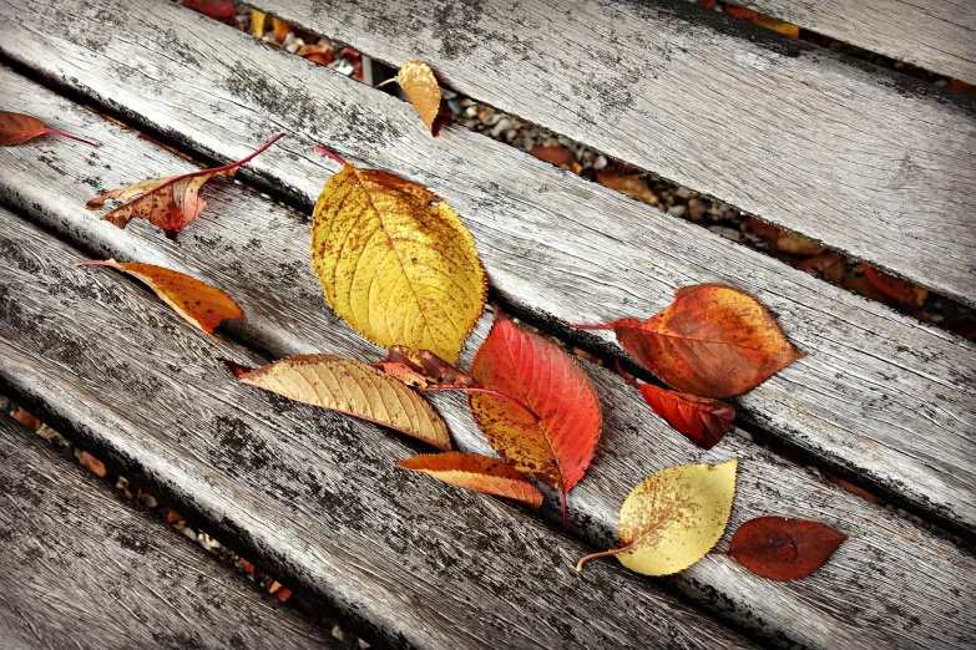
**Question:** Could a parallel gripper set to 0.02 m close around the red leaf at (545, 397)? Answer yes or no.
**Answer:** No

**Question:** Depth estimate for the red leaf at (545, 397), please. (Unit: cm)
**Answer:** Around 35.0 cm.

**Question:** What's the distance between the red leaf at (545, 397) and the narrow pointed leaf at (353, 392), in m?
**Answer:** Roughly 0.076 m.

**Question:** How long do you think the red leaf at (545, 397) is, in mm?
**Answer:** Estimated 89 mm.

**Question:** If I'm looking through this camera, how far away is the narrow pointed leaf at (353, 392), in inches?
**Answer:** 13.9 in from the camera.

